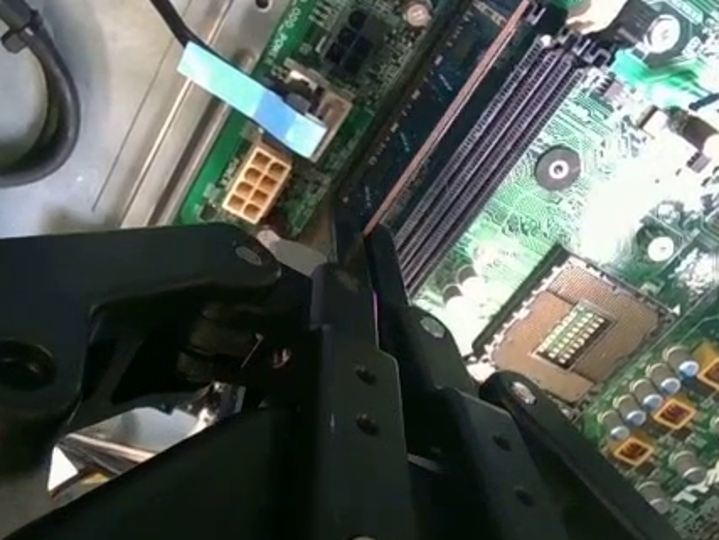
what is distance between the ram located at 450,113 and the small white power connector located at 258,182 0.049 m
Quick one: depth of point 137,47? 0.169 m
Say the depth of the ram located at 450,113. 0.145 m
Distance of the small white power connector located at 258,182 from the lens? 0.161 m
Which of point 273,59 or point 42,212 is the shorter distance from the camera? point 273,59
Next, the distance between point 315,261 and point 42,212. 0.102 m
